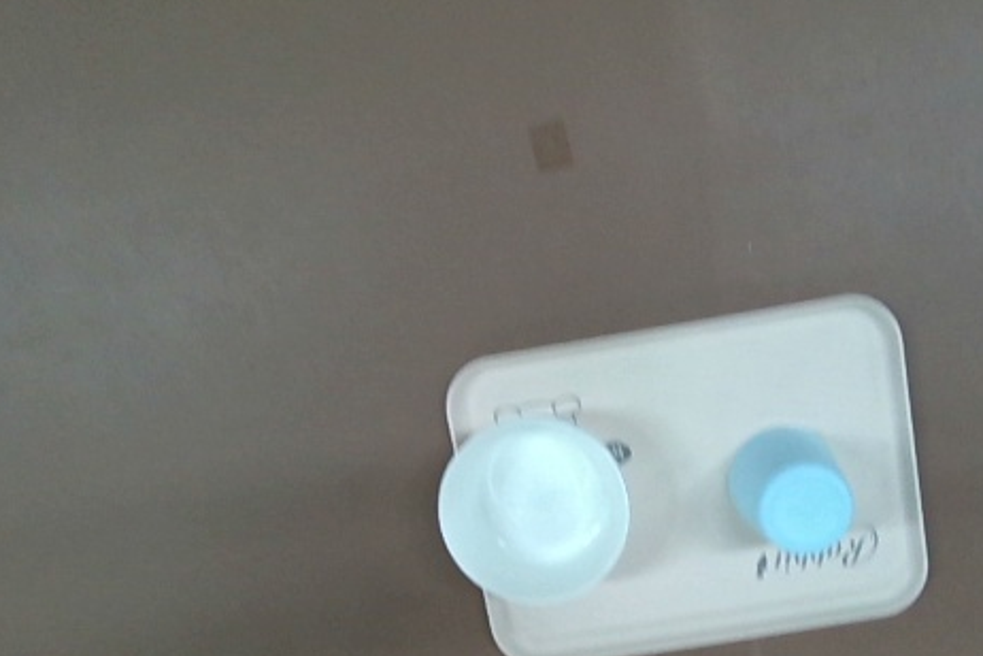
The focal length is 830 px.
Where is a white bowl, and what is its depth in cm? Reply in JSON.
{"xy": [532, 516], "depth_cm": 55.9}
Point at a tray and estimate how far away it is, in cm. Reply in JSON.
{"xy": [856, 365], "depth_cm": 55.2}
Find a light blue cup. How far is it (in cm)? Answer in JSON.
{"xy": [790, 495], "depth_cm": 47.7}
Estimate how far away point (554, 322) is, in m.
0.56
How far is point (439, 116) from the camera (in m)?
0.54
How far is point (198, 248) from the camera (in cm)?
55.4
